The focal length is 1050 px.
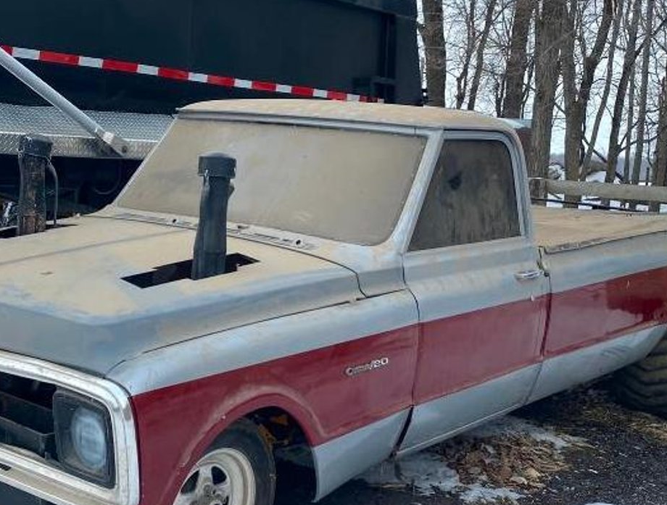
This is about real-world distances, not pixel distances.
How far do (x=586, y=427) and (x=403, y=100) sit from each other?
4.95 metres

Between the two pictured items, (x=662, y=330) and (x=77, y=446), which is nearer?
(x=77, y=446)

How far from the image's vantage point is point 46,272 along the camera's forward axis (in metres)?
3.67

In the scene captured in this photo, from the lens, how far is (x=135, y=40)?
25.9 ft

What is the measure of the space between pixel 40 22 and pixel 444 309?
422 centimetres

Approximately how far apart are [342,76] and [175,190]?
5.02 m

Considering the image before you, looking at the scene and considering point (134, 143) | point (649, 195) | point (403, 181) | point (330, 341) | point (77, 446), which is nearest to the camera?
point (77, 446)

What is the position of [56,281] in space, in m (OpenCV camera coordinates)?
(-0.95, 0.10, 3.55)

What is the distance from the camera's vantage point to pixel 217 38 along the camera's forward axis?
8.52m

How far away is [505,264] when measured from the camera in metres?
4.90

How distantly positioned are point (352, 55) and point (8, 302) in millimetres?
6862

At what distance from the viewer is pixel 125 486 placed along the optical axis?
3.06 meters

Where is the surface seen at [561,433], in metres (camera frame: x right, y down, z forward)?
(1.29, 1.03, 6.01)

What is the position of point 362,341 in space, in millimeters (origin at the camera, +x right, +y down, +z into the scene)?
(109, 334, 3938)

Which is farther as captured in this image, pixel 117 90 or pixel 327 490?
pixel 117 90

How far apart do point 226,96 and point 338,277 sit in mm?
4978

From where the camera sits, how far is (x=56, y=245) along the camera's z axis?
4133 mm

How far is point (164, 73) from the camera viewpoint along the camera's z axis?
8167mm

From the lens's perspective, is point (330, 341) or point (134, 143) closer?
point (330, 341)

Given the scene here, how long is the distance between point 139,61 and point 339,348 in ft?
15.6

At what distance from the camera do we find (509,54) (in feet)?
62.5

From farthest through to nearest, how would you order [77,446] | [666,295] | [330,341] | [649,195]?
[649,195] > [666,295] > [330,341] > [77,446]

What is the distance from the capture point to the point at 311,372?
146 inches
